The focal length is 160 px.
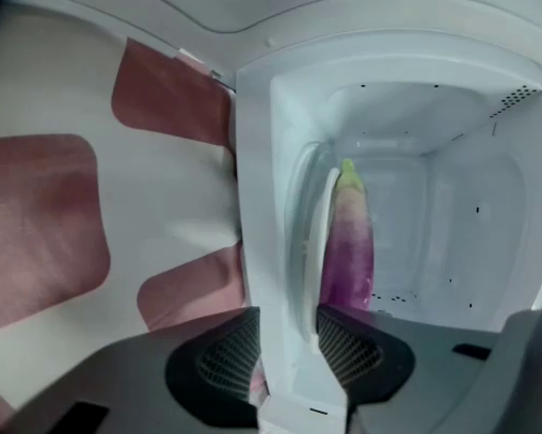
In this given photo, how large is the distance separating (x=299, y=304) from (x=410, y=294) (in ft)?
0.975

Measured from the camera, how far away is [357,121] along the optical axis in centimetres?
17.7

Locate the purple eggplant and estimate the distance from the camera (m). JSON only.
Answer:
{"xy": [351, 253], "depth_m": 0.119}

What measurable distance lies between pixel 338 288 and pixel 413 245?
257mm

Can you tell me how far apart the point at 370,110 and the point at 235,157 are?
0.161 m

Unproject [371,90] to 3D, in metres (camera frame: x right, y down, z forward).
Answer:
(0.088, -0.117, 0.108)

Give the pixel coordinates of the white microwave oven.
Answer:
(455,162)

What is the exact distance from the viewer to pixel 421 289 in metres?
0.212

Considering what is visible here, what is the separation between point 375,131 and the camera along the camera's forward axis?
0.199 m

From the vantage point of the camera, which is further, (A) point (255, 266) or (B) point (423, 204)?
(B) point (423, 204)

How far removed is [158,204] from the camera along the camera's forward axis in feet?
0.261

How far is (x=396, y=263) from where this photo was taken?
26.5 cm

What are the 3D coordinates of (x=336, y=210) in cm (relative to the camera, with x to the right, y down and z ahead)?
(6.0, -0.6, 14.0)

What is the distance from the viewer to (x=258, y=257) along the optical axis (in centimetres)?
10.8

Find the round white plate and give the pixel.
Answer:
[318, 251]

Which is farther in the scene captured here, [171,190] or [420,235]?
[420,235]

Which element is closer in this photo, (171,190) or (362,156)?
(171,190)

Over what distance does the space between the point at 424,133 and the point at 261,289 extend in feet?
0.944

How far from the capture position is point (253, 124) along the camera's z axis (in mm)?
94

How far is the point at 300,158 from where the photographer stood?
0.411 feet
